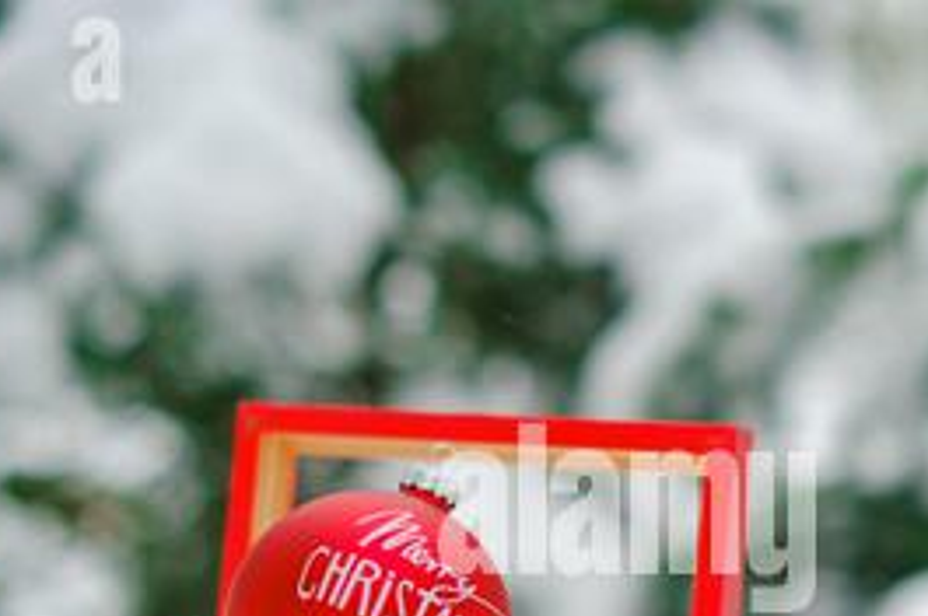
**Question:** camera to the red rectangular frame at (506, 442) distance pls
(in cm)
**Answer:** 62.9 cm.

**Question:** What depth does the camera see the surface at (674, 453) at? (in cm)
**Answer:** 62.1 cm.

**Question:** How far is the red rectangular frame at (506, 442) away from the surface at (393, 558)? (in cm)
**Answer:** 8.0 cm.

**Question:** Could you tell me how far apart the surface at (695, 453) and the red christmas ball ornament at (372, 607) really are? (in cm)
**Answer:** 11.8 cm.

